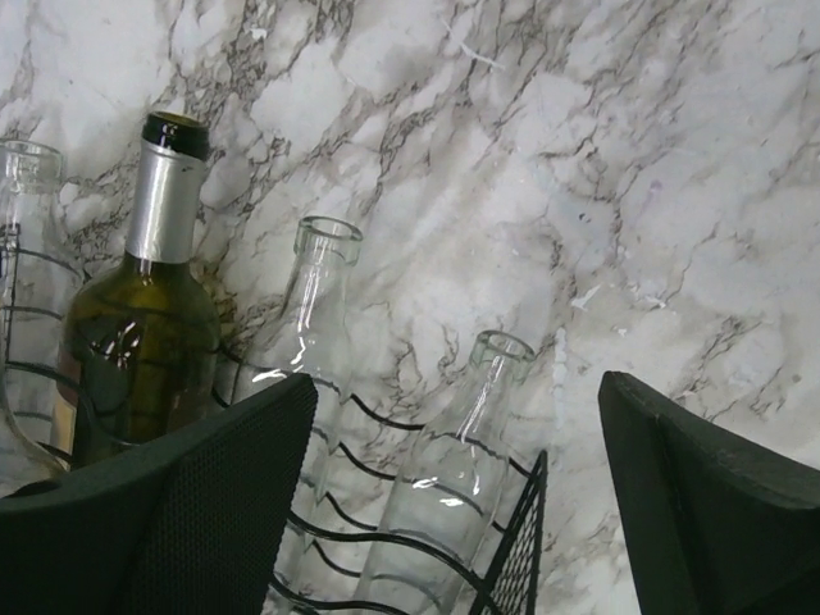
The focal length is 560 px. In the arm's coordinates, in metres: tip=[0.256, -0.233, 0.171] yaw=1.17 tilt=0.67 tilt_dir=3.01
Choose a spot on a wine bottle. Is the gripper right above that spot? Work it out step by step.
Wine bottle: pixel (140, 342)
Spot straight below the gripper: (526, 282)
Offset right in the picture ≈ -0.187 m
Offset up in the picture ≈ -0.025 m
Picture right, in the arm's axes = (cos(yaw), sin(yaw)) = (cos(1.17), sin(1.17)) = (0.390, 0.921)
Picture up, in the arm's axes = (-sin(yaw), cos(yaw)) = (-0.921, 0.390)
Move = offset right * picture right + offset up * picture up = -0.187 * (0.390, 0.921) + (-0.025) * (-0.921, 0.390) = (-0.050, -0.182) m
Goal = tip + move = (0.256, -0.233) + (-0.050, -0.182) = (0.206, -0.415) m
Length of the move = sqrt((-0.050)^2 + (-0.182)^2) = 0.189 m
Lined up (within 0.02 m)? 0.189 >= 0.02, so no
